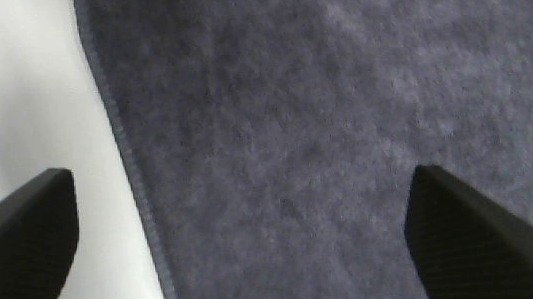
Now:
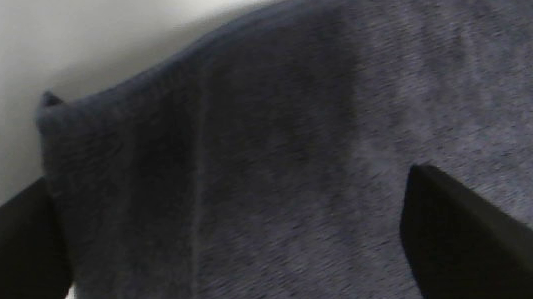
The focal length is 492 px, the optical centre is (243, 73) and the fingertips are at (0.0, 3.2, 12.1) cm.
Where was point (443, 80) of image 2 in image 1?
out of view
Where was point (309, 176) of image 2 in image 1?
[299, 27]
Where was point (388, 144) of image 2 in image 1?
[356, 9]
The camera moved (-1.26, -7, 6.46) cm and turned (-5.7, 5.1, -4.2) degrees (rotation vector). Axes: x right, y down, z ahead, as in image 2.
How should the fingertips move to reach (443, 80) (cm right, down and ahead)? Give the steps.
Same point in image 1: out of view, so can't triangulate
Estimated depth ≈ 16.2 cm
Right of the camera = (x − centre x) × depth ÷ focal length = (443 − 243) × 16.2 ÷ 492 = 6.6 cm
Down from the camera = (y − centre y) × depth ÷ focal length = (80 − 73) × 16.2 ÷ 492 = 0.2 cm
Offset = (right, down, depth) − fingertips = (6.6, 0.2, 16.2) − (0.0, 3.2, 12.1) = (6.6, -3.0, 4.1) cm
Between the fingers? no
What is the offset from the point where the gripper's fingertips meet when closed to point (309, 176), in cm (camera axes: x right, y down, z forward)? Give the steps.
Same point in image 1: (299, 27)
Lens distortion: small
Without the rotation = (299, 27) rotated by (5.7, -5.1, 4.2) degrees = (260, -20)
Disparity in y = -20 − 176 = -196 px
Pixels from centre = -20 − 73 = -93 px
Depth = (focal length × move down − pixels from centre × move ahead) ÷ disparity = (492 × (-7) − (-93) × 6.46) ÷ (-196) = (-3444 − (-600.78)) ÷ (-196) = -2843.22 ÷ (-196) = 14.5 cm
Right of the camera = (x − centre x) × depth ÷ focal length = (309 − 243) × 14.5 ÷ 492 = 1.9 cm
Down from the camera = (y − centre y) × depth ÷ focal length = (176 − 73) × 14.5 ÷ 492 = 3.0 cm
Offset = (right, down, depth) − fingertips = (1.9, 3.0, 14.5) − (0.0, 3.2, 12.1) = (1.9, -0.2, 2.4) cm
Between the fingers? no
